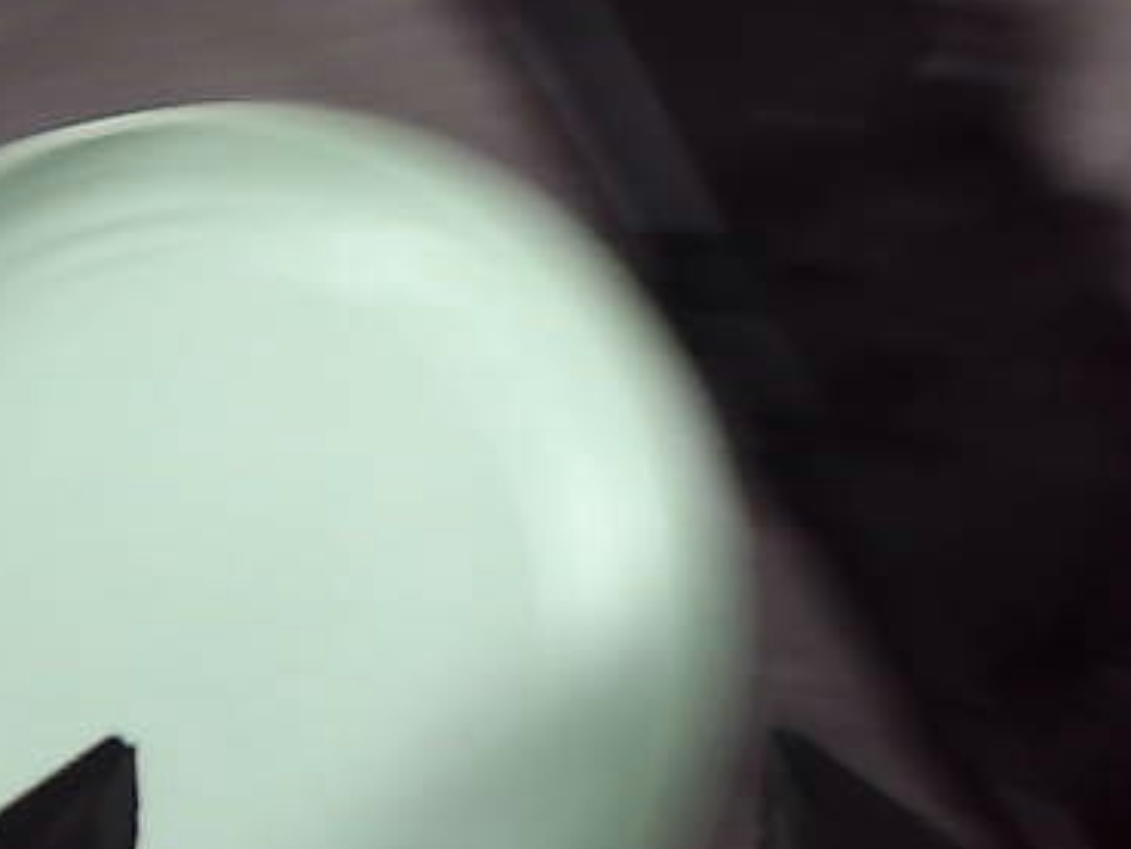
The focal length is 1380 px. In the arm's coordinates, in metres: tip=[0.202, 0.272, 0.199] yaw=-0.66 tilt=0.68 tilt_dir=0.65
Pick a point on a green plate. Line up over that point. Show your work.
Green plate: pixel (179, 611)
Spot straight below the gripper: (271, 817)
Error right in the image ≈ -0.021 m
Error up in the image ≈ 0.040 m
Image right, in the arm's axes = (cos(yaw), sin(yaw)) = (cos(-0.66), sin(-0.66)) = (0.790, -0.613)
Image up, in the arm's axes = (-sin(yaw), cos(yaw)) = (0.613, 0.790)
Move = error right × image right + error up × image up = -0.021 × (0.790, -0.613) + 0.040 × (0.613, 0.790) = (0.008, 0.044) m
Goal = tip + move = (0.202, 0.272) + (0.008, 0.044) = (0.210, 0.316) m
Length of the move = √(0.008² + 0.044²) = 0.045 m
Lined up already (within 0.02 m)? 0.045 ≥ 0.02, so no
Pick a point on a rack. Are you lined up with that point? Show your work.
Rack: pixel (911, 335)
Spot straight below the gripper: (271, 817)
Error right in the image ≈ 0.142 m
Error up in the image ≈ 0.111 m
Image right, in the arm's axes = (cos(yaw), sin(yaw)) = (cos(-0.66), sin(-0.66)) = (0.790, -0.613)
Image up, in the arm's axes = (-sin(yaw), cos(yaw)) = (0.613, 0.790)
Move = error right × image right + error up × image up = 0.142 × (0.790, -0.613) + 0.111 × (0.613, 0.790) = (0.180, 0.001) m
Goal = tip + move = (0.202, 0.272) + (0.180, 0.001) = (0.382, 0.273) m
Length of the move = √(0.180² + 0.001²) = 0.180 m
Lined up (within 0.02 m)? 0.180 ≥ 0.02, so no
